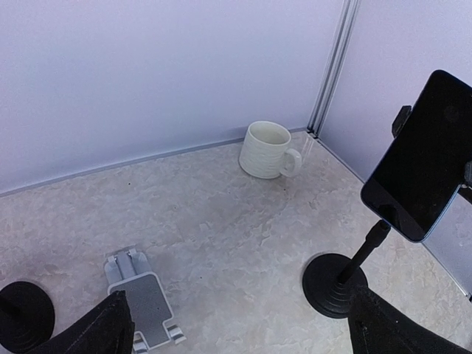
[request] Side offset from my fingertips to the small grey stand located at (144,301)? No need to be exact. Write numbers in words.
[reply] left one hundred nine millimetres
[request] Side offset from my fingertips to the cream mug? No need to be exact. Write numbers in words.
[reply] right sixty-two millimetres
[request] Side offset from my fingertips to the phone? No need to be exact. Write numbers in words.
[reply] right one hundred fifty-two millimetres
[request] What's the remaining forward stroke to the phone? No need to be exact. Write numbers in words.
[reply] ninety-nine millimetres
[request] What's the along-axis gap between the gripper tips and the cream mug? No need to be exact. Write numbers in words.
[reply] four hundred two millimetres
